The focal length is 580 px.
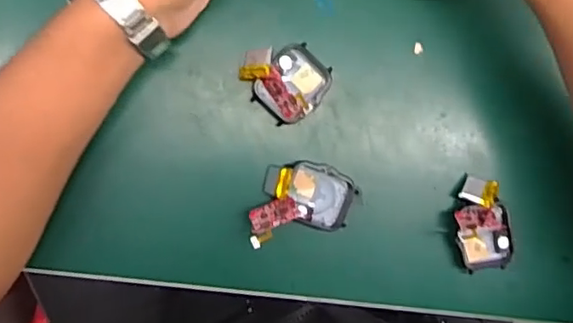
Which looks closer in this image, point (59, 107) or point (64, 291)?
point (59, 107)

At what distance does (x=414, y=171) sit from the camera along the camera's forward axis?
0.383 meters

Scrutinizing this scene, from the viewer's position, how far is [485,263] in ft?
1.270

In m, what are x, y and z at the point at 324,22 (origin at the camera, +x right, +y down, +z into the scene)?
(0.024, -0.090, 0.373)

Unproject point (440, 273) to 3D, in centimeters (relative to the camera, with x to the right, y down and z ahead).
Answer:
(10.4, 7.5, 38.9)

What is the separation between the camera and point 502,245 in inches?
15.06

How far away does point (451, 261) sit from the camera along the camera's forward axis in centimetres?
38.9

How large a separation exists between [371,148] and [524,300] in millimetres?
145

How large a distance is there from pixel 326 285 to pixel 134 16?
20.5 centimetres

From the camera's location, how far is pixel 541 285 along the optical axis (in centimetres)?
38.7

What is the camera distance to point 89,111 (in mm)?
310

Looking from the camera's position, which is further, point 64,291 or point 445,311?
point 64,291

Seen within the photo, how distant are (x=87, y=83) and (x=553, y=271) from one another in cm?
31.9

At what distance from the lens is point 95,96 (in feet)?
1.001

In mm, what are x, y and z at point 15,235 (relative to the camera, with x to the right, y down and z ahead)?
(-149, 41, 320)

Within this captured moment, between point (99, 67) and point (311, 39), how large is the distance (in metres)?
0.139

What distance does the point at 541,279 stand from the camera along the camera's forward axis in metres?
0.388

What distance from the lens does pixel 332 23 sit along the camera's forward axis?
1.226 ft

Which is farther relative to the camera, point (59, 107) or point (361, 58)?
point (361, 58)

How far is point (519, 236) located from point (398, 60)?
5.66 inches

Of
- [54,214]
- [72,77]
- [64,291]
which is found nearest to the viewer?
[72,77]

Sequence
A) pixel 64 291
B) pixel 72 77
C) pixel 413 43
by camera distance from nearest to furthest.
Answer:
pixel 72 77 → pixel 413 43 → pixel 64 291

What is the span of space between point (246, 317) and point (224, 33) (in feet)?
0.798
